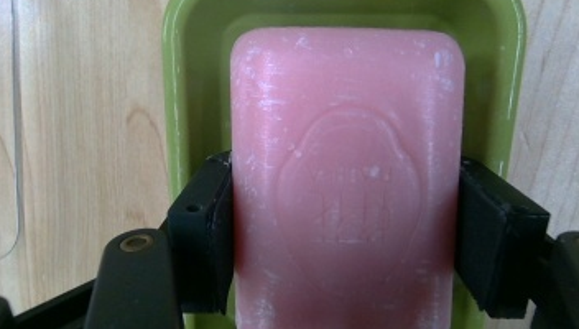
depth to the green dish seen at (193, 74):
98 mm
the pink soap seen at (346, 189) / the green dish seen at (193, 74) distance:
55 mm
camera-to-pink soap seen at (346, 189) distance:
71 mm
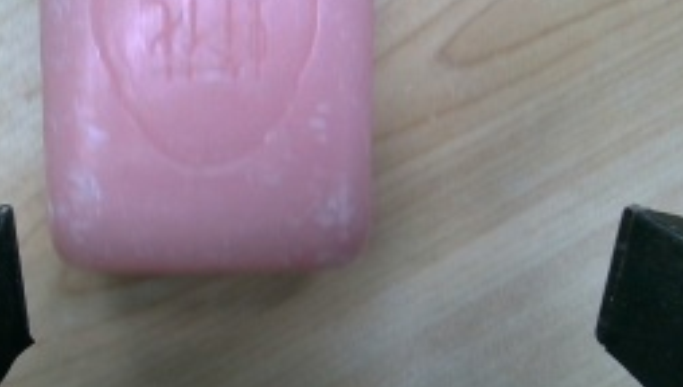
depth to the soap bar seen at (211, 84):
85 mm
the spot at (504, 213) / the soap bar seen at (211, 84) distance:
70 mm
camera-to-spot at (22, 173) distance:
109 mm
